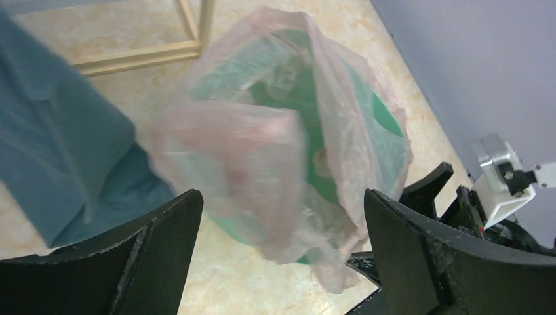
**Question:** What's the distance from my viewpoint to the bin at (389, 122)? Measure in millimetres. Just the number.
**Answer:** 320

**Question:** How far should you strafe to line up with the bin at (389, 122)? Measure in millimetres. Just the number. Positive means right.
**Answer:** 120

